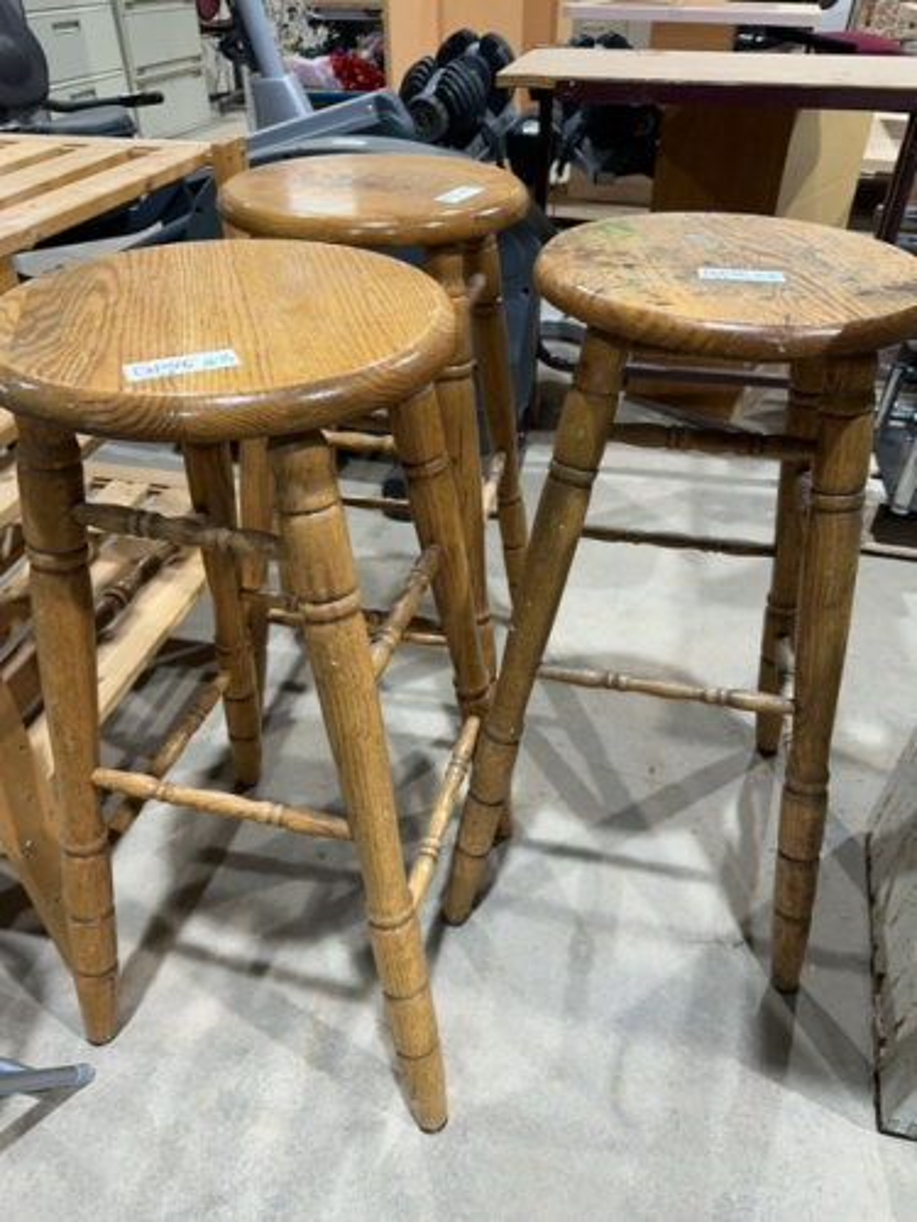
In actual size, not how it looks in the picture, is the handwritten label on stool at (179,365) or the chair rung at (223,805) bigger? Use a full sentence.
Of the two objects, the handwritten label on stool at (179,365) and the chair rung at (223,805), the larger is the chair rung.

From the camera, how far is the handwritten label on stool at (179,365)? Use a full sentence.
In camera coordinates, the handwritten label on stool at (179,365) has a depth of 90.2 centimeters.

